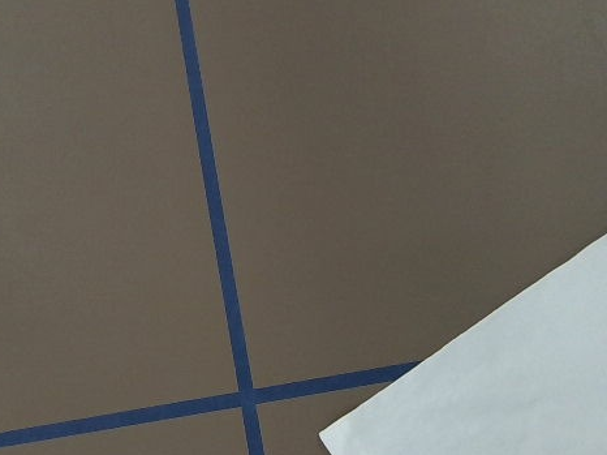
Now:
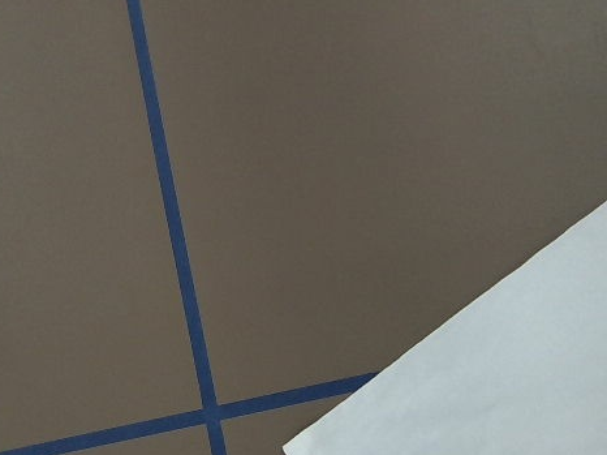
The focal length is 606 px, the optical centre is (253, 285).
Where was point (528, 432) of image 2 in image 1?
[571, 428]
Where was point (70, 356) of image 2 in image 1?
[105, 333]
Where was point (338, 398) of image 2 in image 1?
[377, 386]
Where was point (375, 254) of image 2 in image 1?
[420, 241]
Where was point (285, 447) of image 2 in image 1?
[322, 434]
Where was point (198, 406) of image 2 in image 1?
[234, 388]
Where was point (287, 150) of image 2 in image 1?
[332, 131]
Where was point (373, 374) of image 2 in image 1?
[414, 364]
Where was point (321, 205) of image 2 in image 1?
[366, 188]
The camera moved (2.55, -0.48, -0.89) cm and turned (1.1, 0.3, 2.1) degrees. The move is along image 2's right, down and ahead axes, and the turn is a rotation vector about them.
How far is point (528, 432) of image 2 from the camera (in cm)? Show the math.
Same point in image 1: (571, 428)
Lens distortion: small
Without the rotation = (571, 428) rotated by (-1.1, -0.3, -2.1) degrees = (574, 428)
Parallax in x = 574 − 528 = 46 px
Pixels from centre = 574 − 253 = 321 px
Depth = (focal length × move right − pixels from centre × move ahead) / parallax = (606 × 2.55 − 321 × (-0.89)) / 46 = (1545.3 − (-285.69)) / 46 = 1830.99 / 46 = 39.8 cm
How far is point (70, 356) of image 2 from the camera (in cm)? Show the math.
Same point in image 1: (105, 333)
Lens distortion: small
Without the rotation = (105, 333) rotated by (-1.1, -0.3, -2.1) degrees = (103, 350)
Parallax in x = 103 − 70 = 33 px
Pixels from centre = 103 − 253 = -150 px
Depth = (focal length × move right − pixels from centre × move ahead) / parallax = (606 × 2.55 − (-150) × (-0.89)) / 33 = (1545.3 − 133.5) / 33 = 1411.8 / 33 = 42.8 cm
